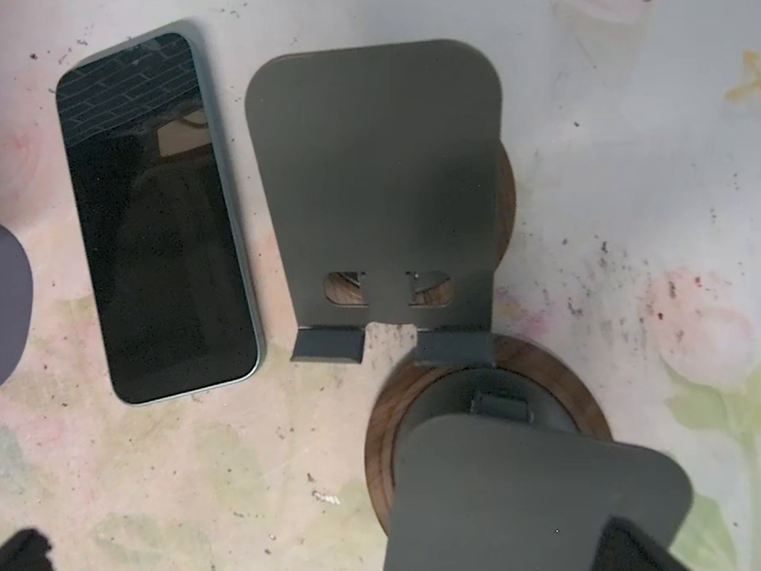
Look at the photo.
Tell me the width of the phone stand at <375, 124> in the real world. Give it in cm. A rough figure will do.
7 cm
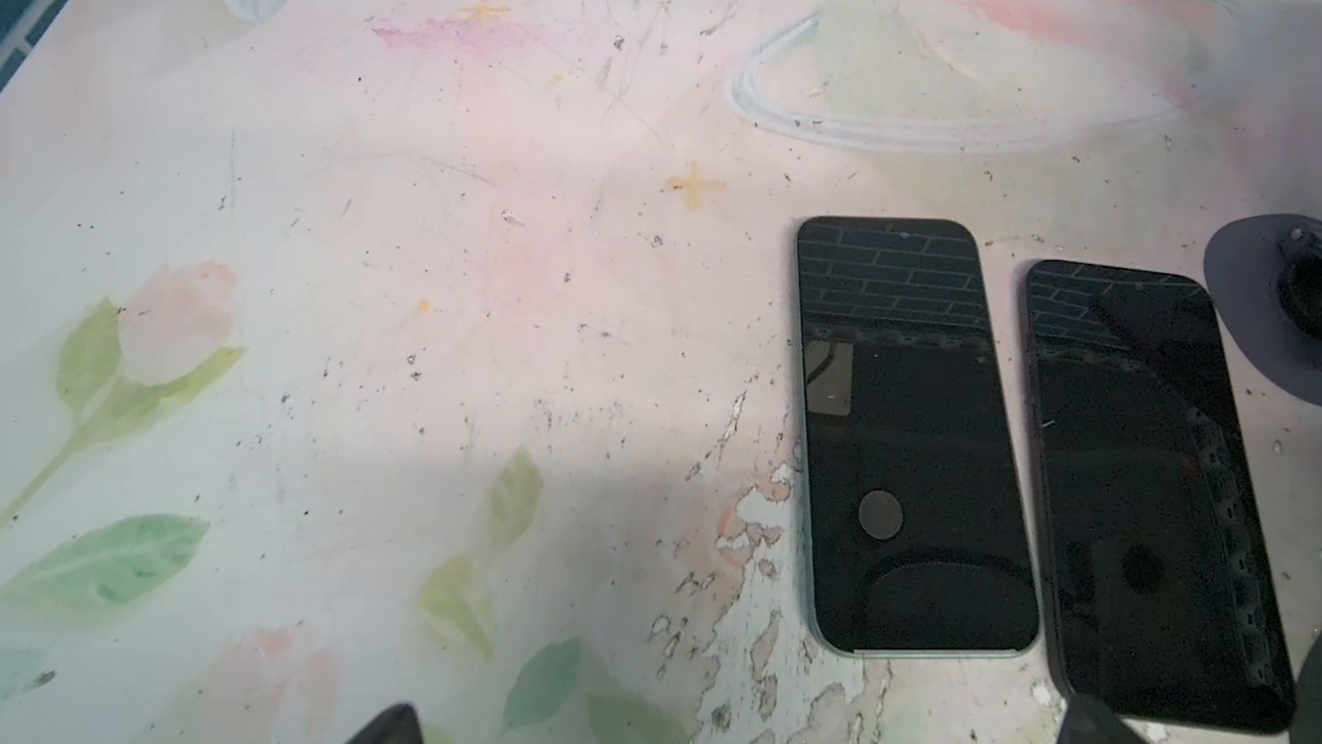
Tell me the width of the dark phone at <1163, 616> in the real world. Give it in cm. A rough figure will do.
8 cm
